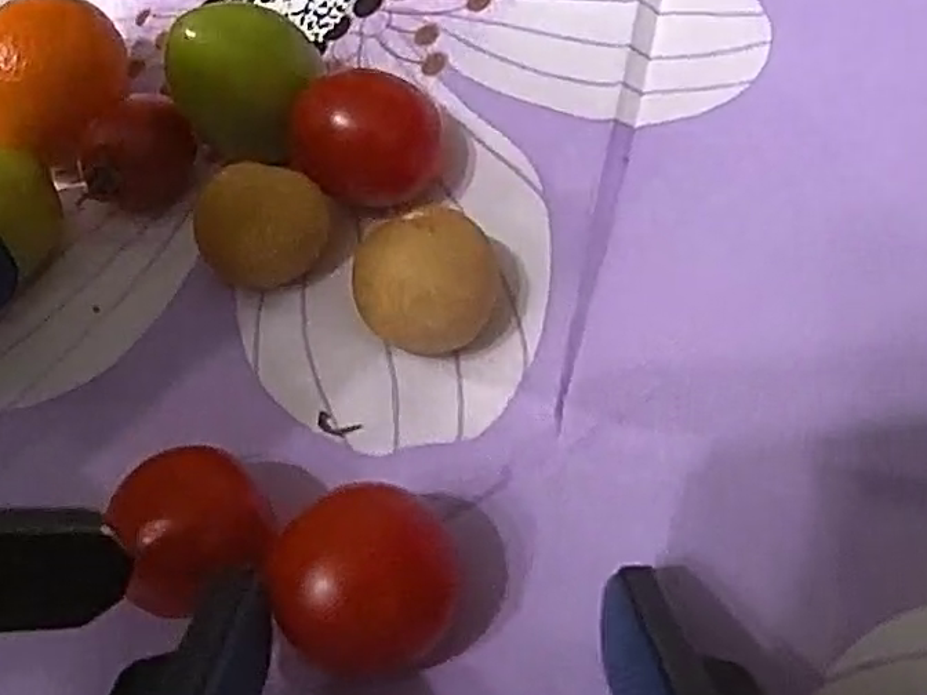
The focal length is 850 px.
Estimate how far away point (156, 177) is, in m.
0.178
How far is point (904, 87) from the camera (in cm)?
14.7
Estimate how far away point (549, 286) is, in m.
0.158
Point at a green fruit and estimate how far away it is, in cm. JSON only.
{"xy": [237, 59], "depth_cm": 16.3}
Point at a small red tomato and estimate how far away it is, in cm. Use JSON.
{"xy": [360, 577], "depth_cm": 11.1}
